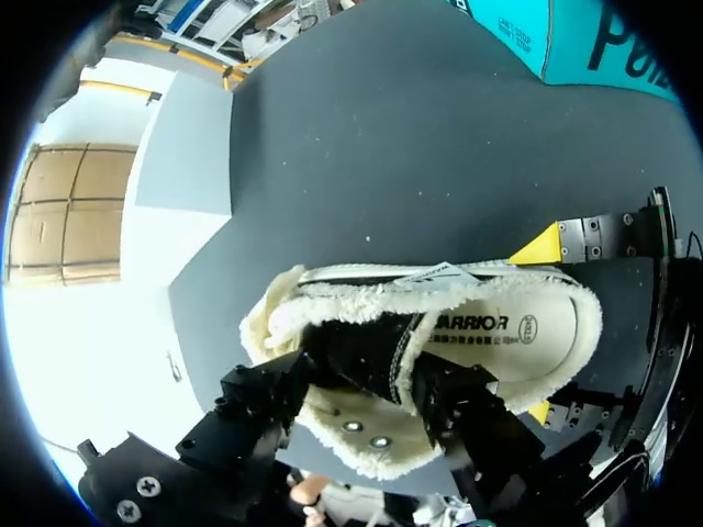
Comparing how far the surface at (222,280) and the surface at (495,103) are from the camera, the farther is the surface at (222,280).
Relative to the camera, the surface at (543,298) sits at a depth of 101 mm.
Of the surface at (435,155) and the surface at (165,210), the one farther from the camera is the surface at (165,210).
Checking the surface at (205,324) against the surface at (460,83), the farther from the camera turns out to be the surface at (205,324).
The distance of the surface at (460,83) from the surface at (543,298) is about 177 mm.
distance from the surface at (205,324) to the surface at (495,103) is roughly 481 mm
